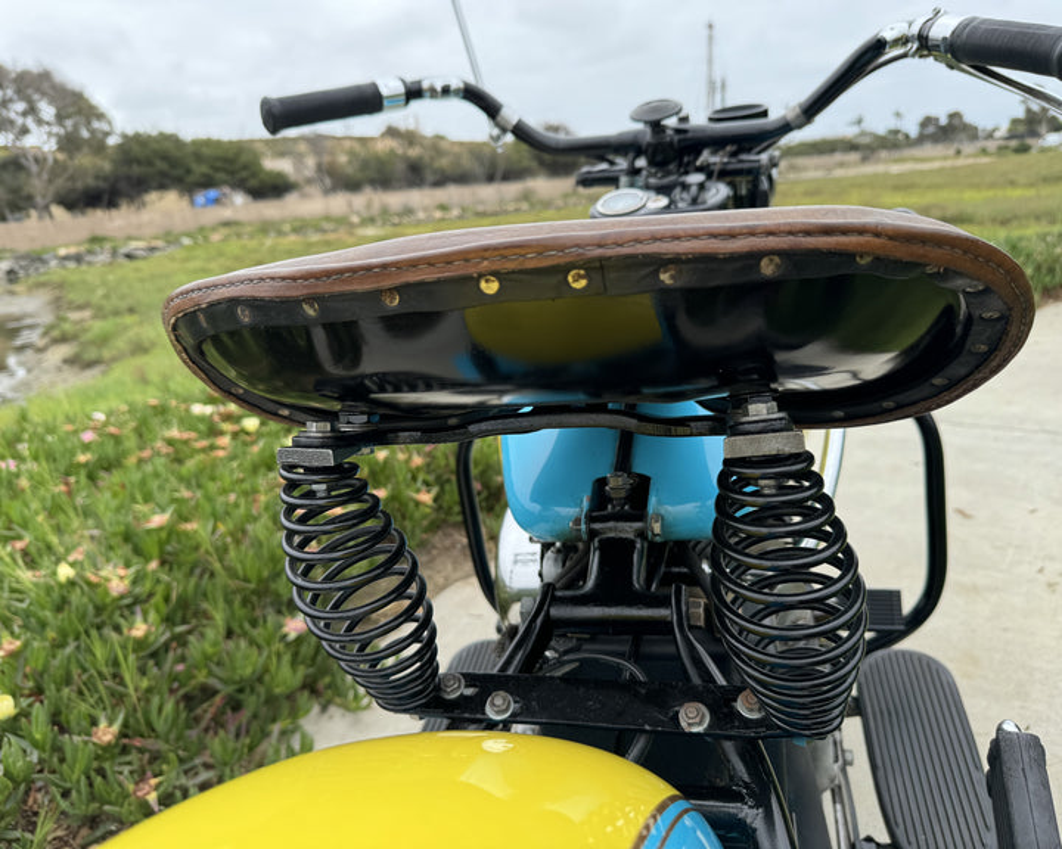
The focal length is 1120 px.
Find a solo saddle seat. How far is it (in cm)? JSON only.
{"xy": [612, 319], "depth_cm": 49.6}
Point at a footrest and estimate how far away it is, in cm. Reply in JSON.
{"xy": [924, 753], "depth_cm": 85.3}
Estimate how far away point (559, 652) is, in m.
0.71
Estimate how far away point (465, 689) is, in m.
0.62
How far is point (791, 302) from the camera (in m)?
0.49
